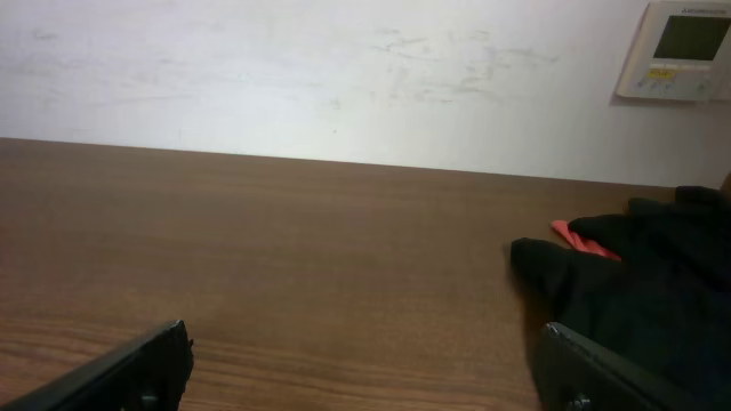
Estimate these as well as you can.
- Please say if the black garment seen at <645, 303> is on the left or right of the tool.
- right
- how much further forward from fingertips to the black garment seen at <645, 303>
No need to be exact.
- about 18cm
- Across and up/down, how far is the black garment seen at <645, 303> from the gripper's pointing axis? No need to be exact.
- right 24cm, down 14cm
